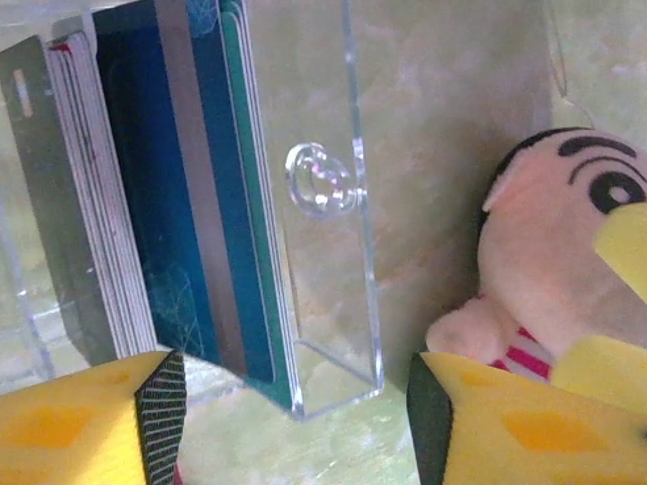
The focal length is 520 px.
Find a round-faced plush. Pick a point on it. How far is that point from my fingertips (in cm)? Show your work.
Where the fingertips would meet: at (295, 345), depth ≈ 9.5 cm
Round-faced plush: at (545, 281), depth ≈ 20.6 cm
Ahead = object depth − fingertip depth = 20.6 − 9.5 = 11.1 cm
Right of the fingertips ≈ 10.1 cm
Down from the fingertips ≈ 1.0 cm
Total distance = √(ahead² + right² + down²) = √(11.1² + 10.1² + 1.0²) = 15.0 cm
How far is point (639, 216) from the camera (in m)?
0.143
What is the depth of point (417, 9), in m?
0.231
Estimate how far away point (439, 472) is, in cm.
7.9
